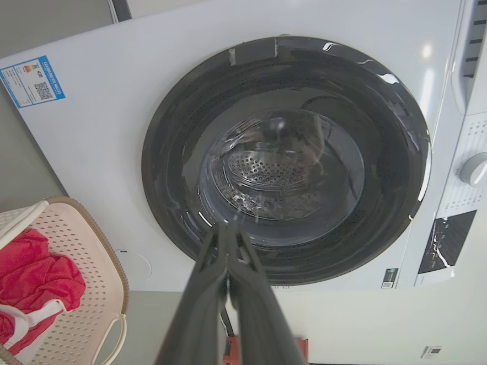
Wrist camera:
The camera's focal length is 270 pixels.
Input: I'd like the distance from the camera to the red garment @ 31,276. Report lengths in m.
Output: 0.455 m
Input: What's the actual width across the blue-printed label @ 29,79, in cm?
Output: 7.1 cm
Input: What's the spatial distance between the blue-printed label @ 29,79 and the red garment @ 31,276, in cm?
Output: 34.7 cm
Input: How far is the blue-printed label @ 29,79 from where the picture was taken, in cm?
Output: 46.9 cm
